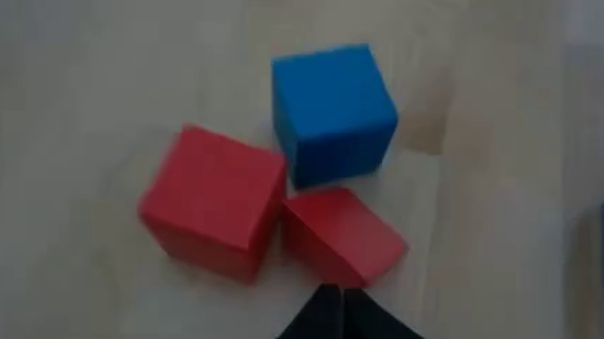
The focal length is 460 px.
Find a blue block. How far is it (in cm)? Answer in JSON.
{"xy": [335, 108], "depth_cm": 12.5}
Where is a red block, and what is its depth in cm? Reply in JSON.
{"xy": [211, 205], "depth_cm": 11.2}
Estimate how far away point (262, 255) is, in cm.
13.3
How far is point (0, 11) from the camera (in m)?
0.17
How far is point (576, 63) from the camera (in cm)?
17.4
